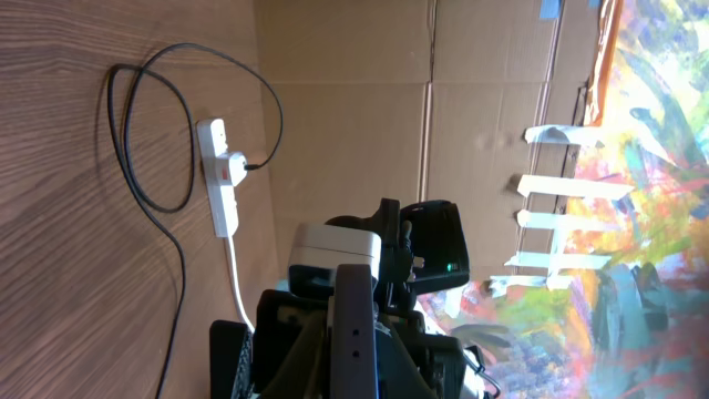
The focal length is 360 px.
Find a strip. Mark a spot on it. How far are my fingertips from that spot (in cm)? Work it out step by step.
Where the fingertips would meet: pixel (351, 327), depth ≈ 9.5 cm
Strip: pixel (572, 187), depth ≈ 103.2 cm
Forward = object depth − fingertip depth = 103.2 − 9.5 = 93.7 cm
Right of the fingertips ≈ 62.6 cm
Down from the fingertips ≈ -6.9 cm
Total distance = √(forward² + right² + down²) = √(93.7² + 62.6² + (-6.9)²) = 112.9 cm
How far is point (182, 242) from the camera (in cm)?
52.1
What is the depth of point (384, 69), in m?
0.912
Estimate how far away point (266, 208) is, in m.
0.984
